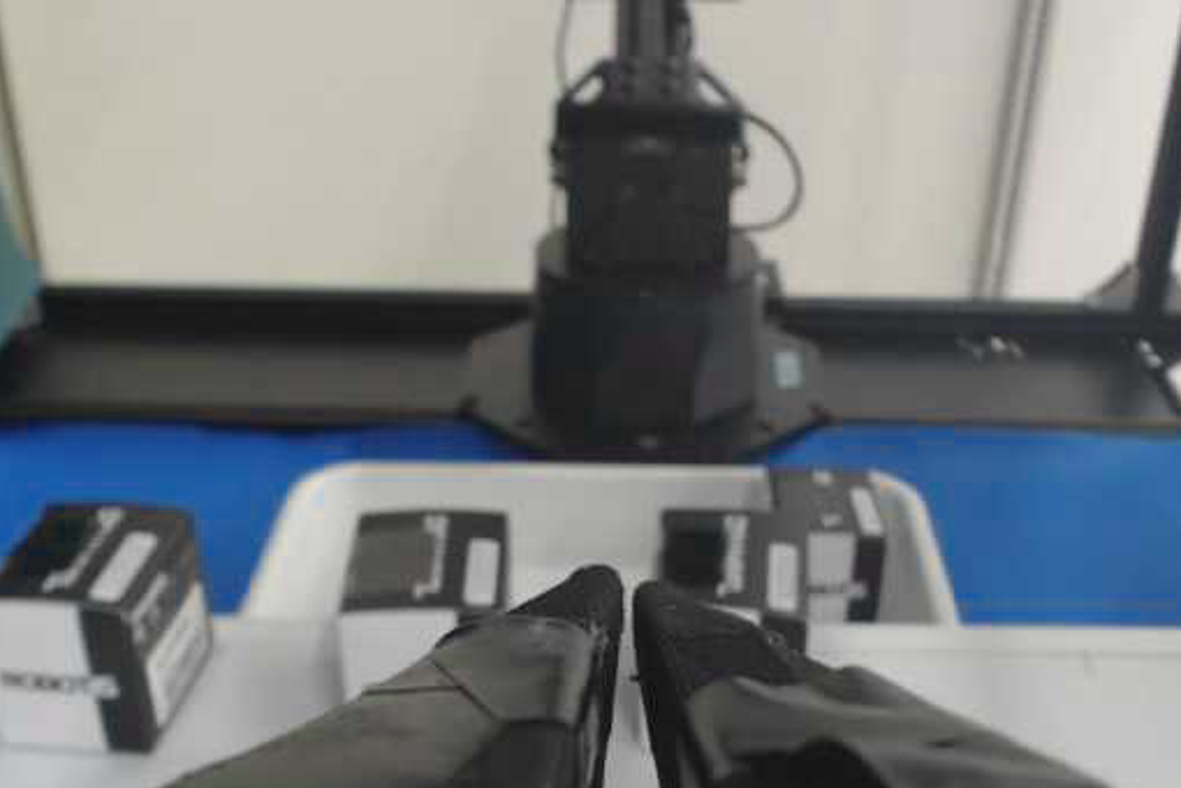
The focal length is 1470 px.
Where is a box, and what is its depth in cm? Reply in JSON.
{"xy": [89, 624], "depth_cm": 42.3}
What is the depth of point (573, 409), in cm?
77.2
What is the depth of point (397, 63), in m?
1.491
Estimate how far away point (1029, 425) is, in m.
0.807
